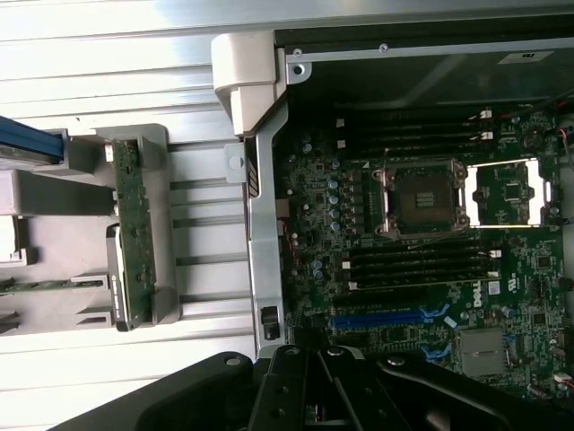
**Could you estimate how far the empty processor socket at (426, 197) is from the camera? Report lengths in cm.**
35.4cm

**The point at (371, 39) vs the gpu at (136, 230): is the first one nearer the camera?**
yes

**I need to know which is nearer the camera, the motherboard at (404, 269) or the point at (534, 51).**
the point at (534, 51)

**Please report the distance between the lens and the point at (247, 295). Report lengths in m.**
0.370m

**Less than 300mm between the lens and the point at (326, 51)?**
yes

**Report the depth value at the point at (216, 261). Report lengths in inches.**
14.6in

